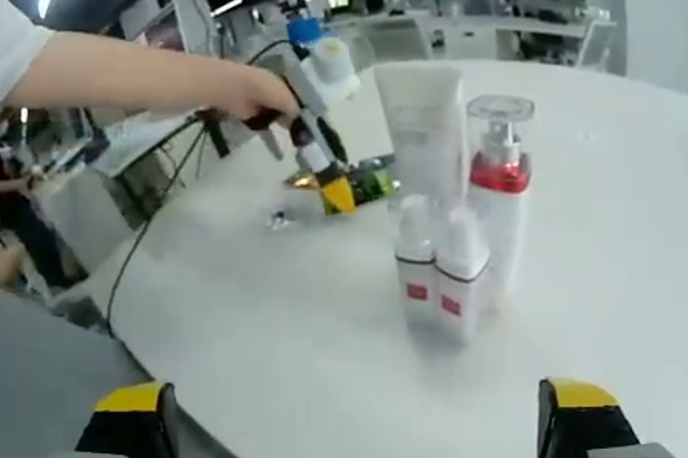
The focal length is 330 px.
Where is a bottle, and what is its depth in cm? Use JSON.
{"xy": [463, 251], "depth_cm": 17.8}
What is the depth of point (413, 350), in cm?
24.6
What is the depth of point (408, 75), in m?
0.183
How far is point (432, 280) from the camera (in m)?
0.210
